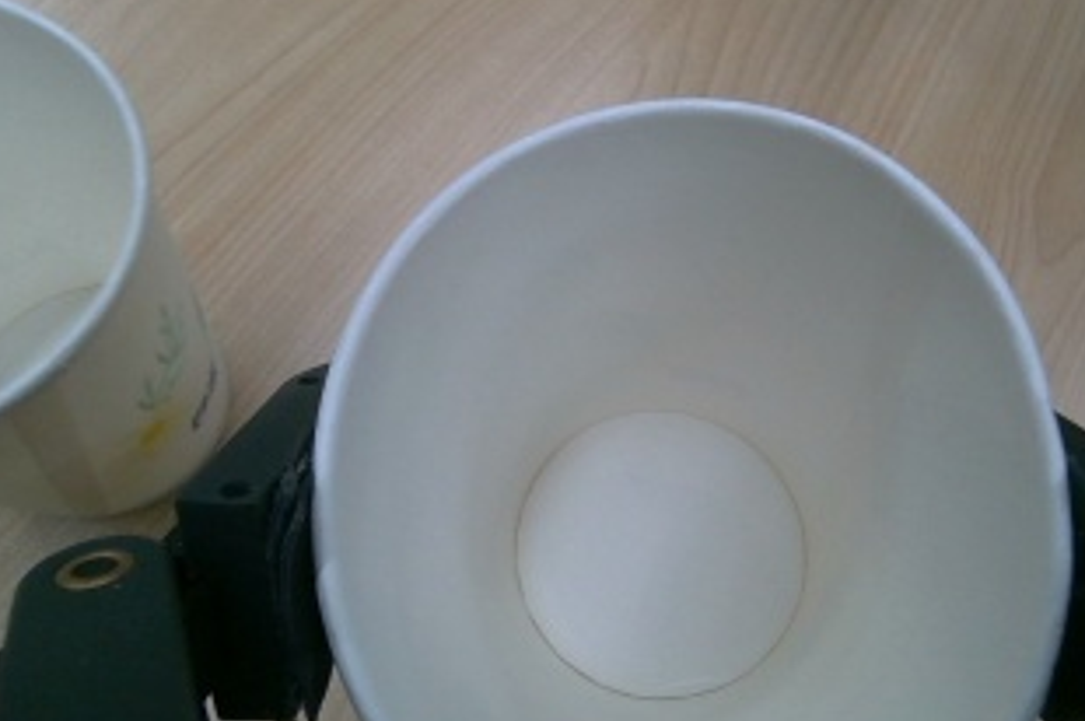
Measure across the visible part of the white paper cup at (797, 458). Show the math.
True size ≈ 7.2 cm
Edge pixels: (316, 458), (1062, 458)
Size in the image = 1062 − 316 = 746 px
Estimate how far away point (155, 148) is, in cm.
19.1
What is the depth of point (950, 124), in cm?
23.1
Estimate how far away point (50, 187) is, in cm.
13.9
